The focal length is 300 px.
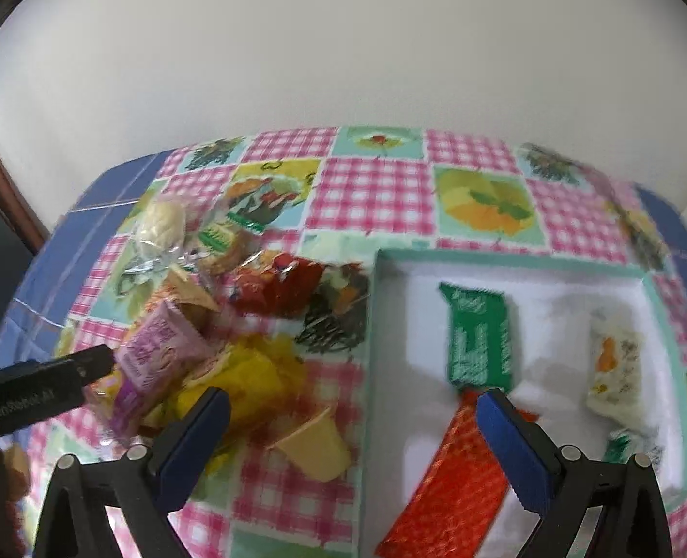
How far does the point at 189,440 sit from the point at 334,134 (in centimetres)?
39.9

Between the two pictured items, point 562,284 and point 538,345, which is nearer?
point 538,345

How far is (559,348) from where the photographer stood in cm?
18.2

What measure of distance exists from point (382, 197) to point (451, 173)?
0.09 m

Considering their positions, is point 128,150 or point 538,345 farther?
point 128,150

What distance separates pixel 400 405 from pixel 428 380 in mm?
25

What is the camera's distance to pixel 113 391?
13.6cm

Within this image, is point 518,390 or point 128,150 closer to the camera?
point 518,390

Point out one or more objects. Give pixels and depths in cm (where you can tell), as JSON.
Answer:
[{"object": "long red bar", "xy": [448, 484], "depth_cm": 13.3}, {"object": "small green-and-white packet", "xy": [629, 450]}, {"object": "small yellow cup", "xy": [317, 445], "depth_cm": 13.9}, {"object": "green wafer packet", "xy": [479, 339], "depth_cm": 17.0}, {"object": "tray", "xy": [656, 300]}, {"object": "white-and-orange sachet", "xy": [615, 368]}]

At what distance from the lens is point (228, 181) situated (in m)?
0.34

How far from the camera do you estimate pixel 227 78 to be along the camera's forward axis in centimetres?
36.4

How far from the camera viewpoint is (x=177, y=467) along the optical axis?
0.06m

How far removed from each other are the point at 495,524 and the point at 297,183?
35.7 cm

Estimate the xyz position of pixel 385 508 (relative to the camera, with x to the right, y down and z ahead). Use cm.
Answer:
(2.4, 13.4, 13.6)

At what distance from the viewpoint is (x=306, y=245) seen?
26.6cm

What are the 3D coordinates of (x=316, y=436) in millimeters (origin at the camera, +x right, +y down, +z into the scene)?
(-15, 81, 139)

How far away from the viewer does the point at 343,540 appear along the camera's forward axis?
0.416 ft

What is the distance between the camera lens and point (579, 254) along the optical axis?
0.23 metres
